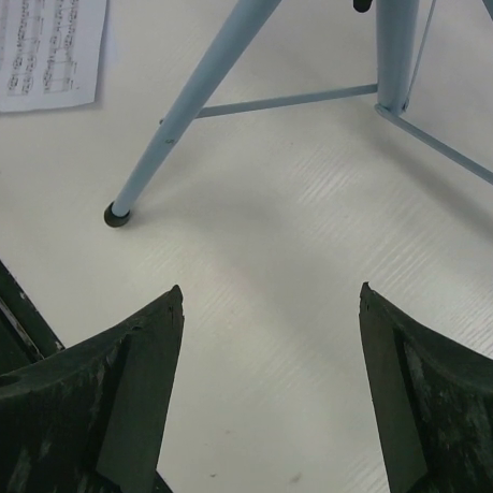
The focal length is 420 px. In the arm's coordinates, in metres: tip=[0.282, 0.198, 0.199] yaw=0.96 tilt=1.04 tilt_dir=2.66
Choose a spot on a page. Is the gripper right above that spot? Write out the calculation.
Page: at (20, 42)
Where the gripper would land: (329, 303)
Gap right in the image ~ -0.308 m
Gap up in the image ~ 0.268 m
Image right, in the arm's axes = (cos(yaw), sin(yaw)) = (cos(0.96), sin(0.96)) = (0.574, 0.819)
Image up, in the arm's axes = (-sin(yaw), cos(yaw)) = (-0.819, 0.574)
Move = gap right * image right + gap up * image up = -0.308 * (0.574, 0.819) + 0.268 * (-0.819, 0.574) = (-0.396, -0.098) m
Target = tip + move = (0.282, 0.198) + (-0.396, -0.098) = (-0.114, 0.100) m
Length of the move = sqrt((-0.396)**2 + (-0.098)**2) = 0.408 m
Lined up (within 0.02 m)? 0.408 >= 0.02, so no
